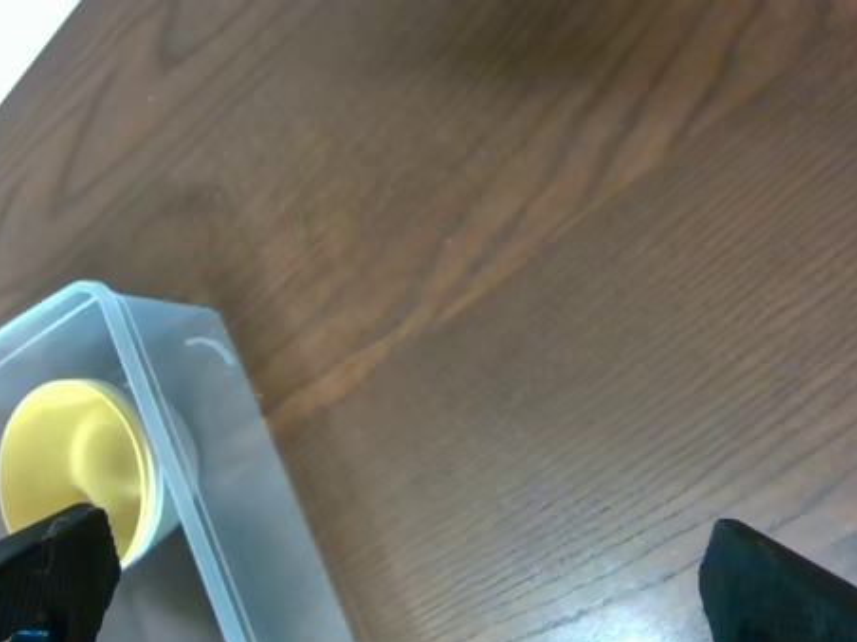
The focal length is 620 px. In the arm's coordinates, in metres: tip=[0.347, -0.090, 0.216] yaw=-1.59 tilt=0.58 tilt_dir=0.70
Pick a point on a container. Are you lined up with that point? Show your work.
Container: pixel (222, 608)
Where the gripper would land: (584, 410)
Offset right in the image ~ -0.143 m
Offset up in the image ~ -0.086 m
Image right, in the arm's axes = (cos(yaw), sin(yaw)) = (cos(-1.59), sin(-1.59)) = (-0.019, -1.000)
Image up, in the arm's axes = (-sin(yaw), cos(yaw)) = (1.000, -0.019)
Move = offset right * image right + offset up * image up = -0.143 * (-0.019, -1.000) + (-0.086) * (1.000, -0.019) = (-0.083, 0.145) m
New position = tip + move = (0.347, -0.090) + (-0.083, 0.145) = (0.264, 0.055) m
Distance to move = sqrt((-0.083)**2 + 0.145**2) = 0.167 m
Lined up (within 0.02 m)? 0.167 >= 0.02, so no
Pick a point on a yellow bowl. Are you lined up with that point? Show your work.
Yellow bowl: pixel (74, 457)
Where the gripper would land: (584, 410)
Offset right in the image ~ -0.286 m
Offset up in the image ~ -0.038 m
Image right, in the arm's axes = (cos(yaw), sin(yaw)) = (cos(-1.59), sin(-1.59)) = (-0.019, -1.000)
Image up, in the arm's axes = (-sin(yaw), cos(yaw)) = (1.000, -0.019)
Move = offset right * image right + offset up * image up = -0.286 * (-0.019, -1.000) + (-0.038) * (1.000, -0.019) = (-0.033, 0.287) m
New position = tip + move = (0.347, -0.090) + (-0.033, 0.287) = (0.314, 0.197) m
Distance to move = sqrt((-0.033)**2 + 0.287**2) = 0.289 m
Lined up (within 0.02 m)? 0.289 >= 0.02, so no
